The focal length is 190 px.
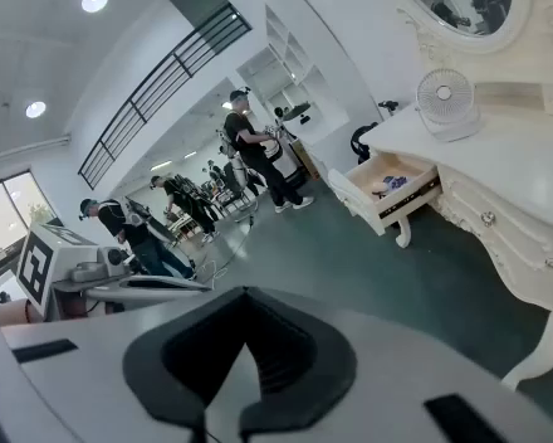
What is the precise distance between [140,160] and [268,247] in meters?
4.178

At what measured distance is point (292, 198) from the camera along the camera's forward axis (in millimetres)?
2481

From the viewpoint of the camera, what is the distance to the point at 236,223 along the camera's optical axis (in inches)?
135.68

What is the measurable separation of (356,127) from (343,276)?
3.636ft

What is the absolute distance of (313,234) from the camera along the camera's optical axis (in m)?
1.881

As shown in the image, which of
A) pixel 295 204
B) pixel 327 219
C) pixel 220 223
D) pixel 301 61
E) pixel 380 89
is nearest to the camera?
pixel 380 89

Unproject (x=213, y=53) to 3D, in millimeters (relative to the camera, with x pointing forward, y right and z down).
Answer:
(2911, -1234, -3471)

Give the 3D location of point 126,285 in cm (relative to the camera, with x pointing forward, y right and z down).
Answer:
(15.1, -14.5, 6.7)

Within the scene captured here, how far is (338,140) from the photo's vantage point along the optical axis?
139.9 centimetres

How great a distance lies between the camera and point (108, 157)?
12.566 feet

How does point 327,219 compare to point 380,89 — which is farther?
point 327,219

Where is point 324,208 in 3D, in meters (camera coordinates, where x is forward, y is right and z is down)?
(2.140, 0.548, -0.144)

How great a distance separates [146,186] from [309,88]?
4.798 m

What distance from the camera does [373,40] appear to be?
732 mm

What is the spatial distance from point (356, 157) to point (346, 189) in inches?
38.92

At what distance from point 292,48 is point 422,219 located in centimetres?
169.6

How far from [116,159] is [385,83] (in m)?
5.753

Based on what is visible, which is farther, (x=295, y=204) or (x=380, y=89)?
(x=295, y=204)

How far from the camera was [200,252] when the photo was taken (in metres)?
3.285

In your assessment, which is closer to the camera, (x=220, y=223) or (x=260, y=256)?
(x=260, y=256)

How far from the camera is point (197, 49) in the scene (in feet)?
9.233

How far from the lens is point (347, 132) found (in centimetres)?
136.8

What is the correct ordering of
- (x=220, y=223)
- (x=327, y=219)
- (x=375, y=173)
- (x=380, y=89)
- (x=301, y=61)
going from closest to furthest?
(x=375, y=173), (x=380, y=89), (x=301, y=61), (x=327, y=219), (x=220, y=223)
